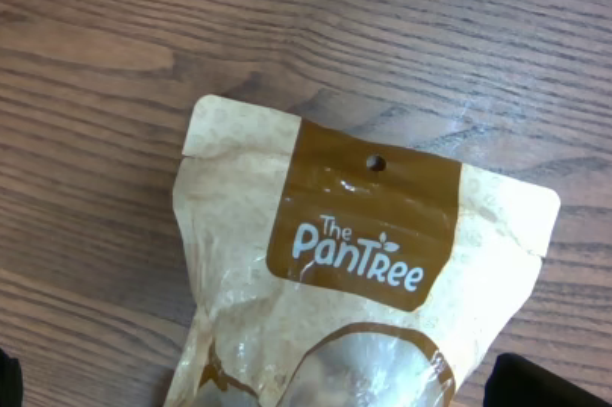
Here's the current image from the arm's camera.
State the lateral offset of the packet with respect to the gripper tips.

0.044 m to the right

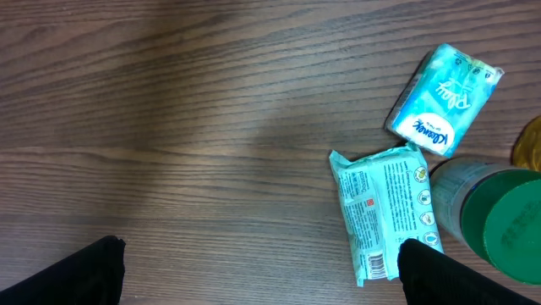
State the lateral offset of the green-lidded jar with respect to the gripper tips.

0.136 m to the right

